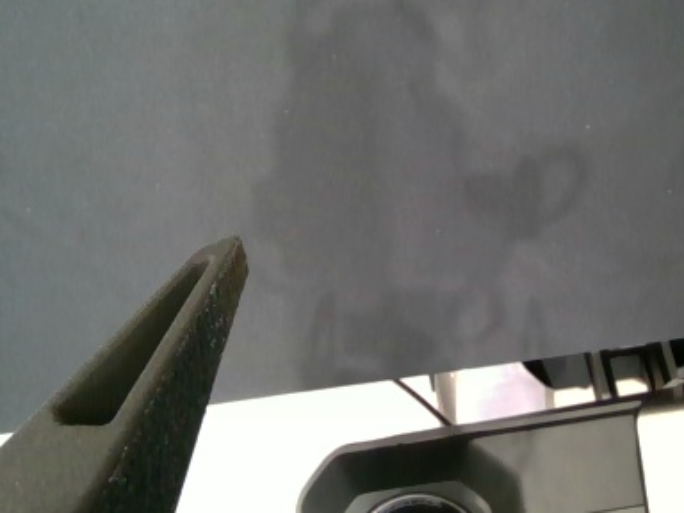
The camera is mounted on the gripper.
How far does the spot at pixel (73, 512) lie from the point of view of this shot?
6.8 centimeters.
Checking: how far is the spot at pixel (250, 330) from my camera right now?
30.0 centimeters.
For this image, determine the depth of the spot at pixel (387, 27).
24.4 centimeters.
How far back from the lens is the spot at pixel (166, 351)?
9.2 centimeters.
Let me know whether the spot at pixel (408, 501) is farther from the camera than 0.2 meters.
Yep.
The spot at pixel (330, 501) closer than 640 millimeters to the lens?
Yep.
